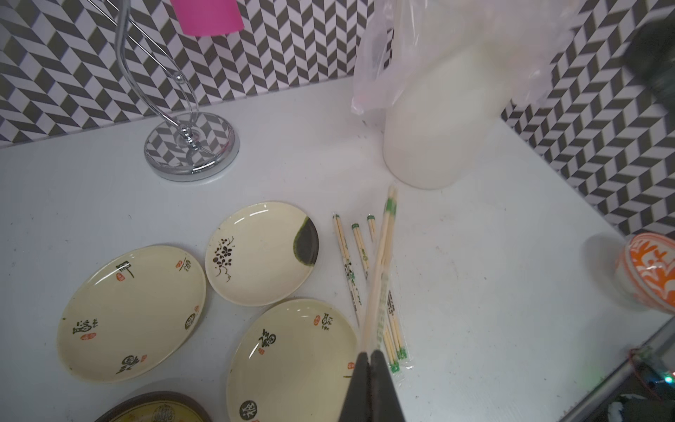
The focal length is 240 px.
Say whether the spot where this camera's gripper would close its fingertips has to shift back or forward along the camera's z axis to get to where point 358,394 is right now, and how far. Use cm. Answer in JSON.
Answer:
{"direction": "back", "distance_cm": 2.6}

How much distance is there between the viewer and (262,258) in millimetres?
343

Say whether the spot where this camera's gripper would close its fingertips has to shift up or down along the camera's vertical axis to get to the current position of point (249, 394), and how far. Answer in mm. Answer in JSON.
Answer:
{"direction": "down", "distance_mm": 124}

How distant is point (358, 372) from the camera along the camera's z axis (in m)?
0.080

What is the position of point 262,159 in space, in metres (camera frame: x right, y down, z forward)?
(-0.179, -0.117, 0.440)

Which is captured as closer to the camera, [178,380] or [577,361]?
[178,380]

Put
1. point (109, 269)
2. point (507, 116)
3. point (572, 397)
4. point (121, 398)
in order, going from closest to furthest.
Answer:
point (121, 398) → point (572, 397) → point (109, 269) → point (507, 116)

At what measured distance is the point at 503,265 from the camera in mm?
364

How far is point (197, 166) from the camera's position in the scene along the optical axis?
40.0cm

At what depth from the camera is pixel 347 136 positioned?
0.485 metres

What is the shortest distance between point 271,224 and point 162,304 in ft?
0.544

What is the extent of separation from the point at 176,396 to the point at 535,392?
41.8 centimetres

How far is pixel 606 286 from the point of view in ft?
1.171

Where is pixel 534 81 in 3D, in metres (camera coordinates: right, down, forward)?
(0.172, -0.134, 0.231)

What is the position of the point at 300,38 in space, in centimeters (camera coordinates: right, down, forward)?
(-12.0, -36.7, 49.0)

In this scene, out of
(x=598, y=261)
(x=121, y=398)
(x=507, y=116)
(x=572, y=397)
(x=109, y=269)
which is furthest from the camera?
(x=507, y=116)

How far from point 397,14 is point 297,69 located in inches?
14.98

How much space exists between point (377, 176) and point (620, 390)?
42.5 cm

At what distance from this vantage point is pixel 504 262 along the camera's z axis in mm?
366

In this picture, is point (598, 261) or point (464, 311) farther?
point (598, 261)

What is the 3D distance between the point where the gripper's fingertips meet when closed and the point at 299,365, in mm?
226

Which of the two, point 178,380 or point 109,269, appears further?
point 109,269

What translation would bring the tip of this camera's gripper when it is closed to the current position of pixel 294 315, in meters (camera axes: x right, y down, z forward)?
(-0.082, 0.057, 0.210)

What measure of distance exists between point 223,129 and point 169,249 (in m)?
0.230

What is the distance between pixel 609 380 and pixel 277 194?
524 mm

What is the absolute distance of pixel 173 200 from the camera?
38.3 centimetres

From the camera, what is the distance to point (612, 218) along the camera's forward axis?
460 millimetres
